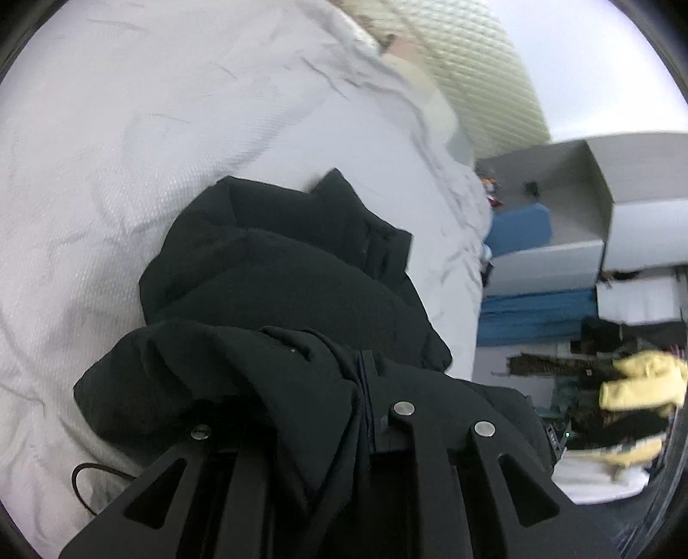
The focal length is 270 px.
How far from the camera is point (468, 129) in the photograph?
105.6cm

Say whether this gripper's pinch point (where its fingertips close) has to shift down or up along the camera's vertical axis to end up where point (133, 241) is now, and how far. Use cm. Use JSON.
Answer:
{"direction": "up", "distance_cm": 8.6}

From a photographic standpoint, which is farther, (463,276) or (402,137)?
(463,276)

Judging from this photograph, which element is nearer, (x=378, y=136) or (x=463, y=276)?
(x=378, y=136)

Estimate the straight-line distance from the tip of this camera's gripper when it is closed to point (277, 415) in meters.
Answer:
0.065

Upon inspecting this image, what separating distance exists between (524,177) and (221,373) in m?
1.807

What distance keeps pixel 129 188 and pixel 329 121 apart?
403 millimetres

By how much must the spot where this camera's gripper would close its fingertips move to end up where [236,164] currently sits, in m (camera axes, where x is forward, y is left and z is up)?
(0.187, 0.141, 0.206)

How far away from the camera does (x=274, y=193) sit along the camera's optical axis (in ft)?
1.053

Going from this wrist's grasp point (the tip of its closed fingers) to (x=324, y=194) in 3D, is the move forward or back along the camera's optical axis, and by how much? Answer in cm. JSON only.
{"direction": "forward", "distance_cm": 25.0}

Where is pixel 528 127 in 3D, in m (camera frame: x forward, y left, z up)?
(0.893, -0.968, 0.821)

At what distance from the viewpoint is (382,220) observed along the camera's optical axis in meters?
0.482

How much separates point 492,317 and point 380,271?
210.1 cm

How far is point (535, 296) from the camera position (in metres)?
1.779

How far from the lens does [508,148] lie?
1.076 metres

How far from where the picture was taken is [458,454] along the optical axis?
0.212ft

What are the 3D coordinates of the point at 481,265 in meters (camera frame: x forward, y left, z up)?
(1.235, -0.747, 0.121)

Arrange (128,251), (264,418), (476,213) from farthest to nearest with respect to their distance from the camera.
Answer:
(476,213), (128,251), (264,418)

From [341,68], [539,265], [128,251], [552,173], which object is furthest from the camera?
[539,265]

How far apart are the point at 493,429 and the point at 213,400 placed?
9.6cm

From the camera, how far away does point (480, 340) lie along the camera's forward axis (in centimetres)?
213.6

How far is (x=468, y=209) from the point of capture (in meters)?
0.918

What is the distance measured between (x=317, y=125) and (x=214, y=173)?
25.1cm

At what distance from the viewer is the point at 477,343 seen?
2169 millimetres

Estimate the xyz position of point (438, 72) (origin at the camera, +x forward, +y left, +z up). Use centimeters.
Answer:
(81.0, -43.9, 95.1)

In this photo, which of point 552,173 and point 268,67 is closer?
point 268,67

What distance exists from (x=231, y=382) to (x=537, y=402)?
222.0cm
